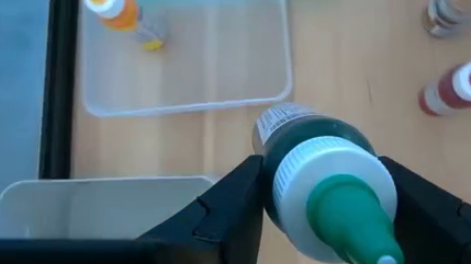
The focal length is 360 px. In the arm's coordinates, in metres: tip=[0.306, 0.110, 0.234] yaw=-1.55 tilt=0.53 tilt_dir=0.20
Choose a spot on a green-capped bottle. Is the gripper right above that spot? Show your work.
Green-capped bottle: at (329, 187)
Where the gripper would land: (316, 171)
Offset right in the picture ≈ 0.003 m
Offset up in the picture ≈ -0.003 m
Picture right, in the arm's axes = (cos(yaw), sin(yaw)) = (cos(-1.55), sin(-1.55)) = (0.021, -1.000)
Picture up, in the arm's axes = (-sin(yaw), cos(yaw)) = (1.000, 0.021)
Move = offset right · picture right + offset up · picture up = 0.003 · (0.021, -1.000) + (-0.003) · (1.000, 0.021) = (-0.003, -0.003) m
Target = tip + move = (0.306, 0.110) + (-0.003, -0.003) = (0.303, 0.107) m
Length of the move = √((-0.003)² + (-0.003)²) = 0.004 m
Lined up (within 0.02 m)? 0.004 < 0.02, so yes
